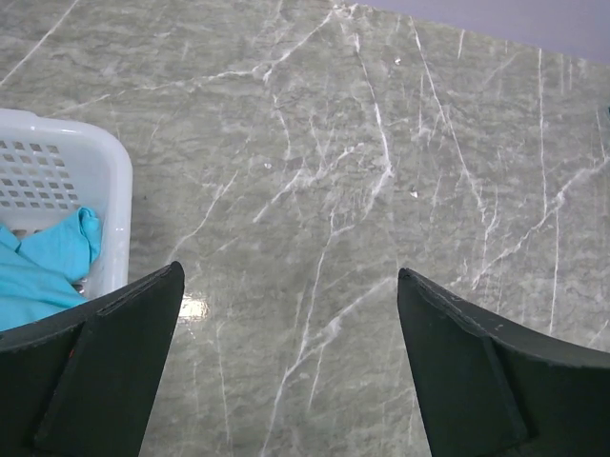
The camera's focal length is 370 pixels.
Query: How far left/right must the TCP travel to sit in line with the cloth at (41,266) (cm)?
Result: left 20.6
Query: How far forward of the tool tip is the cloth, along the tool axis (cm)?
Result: 8.3
